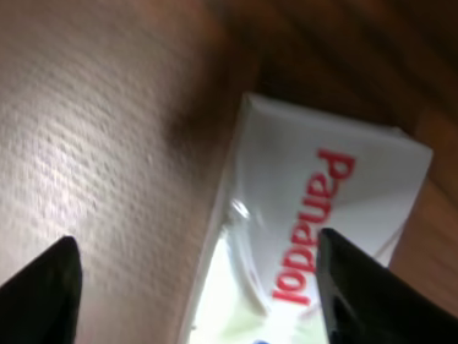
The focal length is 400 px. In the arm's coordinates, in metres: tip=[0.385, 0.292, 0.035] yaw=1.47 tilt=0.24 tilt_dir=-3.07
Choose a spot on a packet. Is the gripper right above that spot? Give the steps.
Packet: pixel (325, 172)
Where the gripper would land: (195, 198)
Error right in the picture ≈ 0.038 m
Error up in the picture ≈ 0.017 m
Picture right, in the arm's axes = (cos(yaw), sin(yaw)) = (cos(1.47), sin(1.47)) = (0.101, 0.995)
Picture up, in the arm's axes = (-sin(yaw), cos(yaw)) = (-0.995, 0.101)
Move = error right × picture right + error up × picture up = 0.038 × (0.101, 0.995) + 0.017 × (-0.995, 0.101) = (-0.013, 0.040) m
Target = tip + move = (0.385, 0.292) + (-0.013, 0.040) = (0.372, 0.332) m
Distance to move = √((-0.013)² + 0.040²) = 0.042 m
Lined up (within 0.02 m)? 0.042 ≥ 0.02, so no
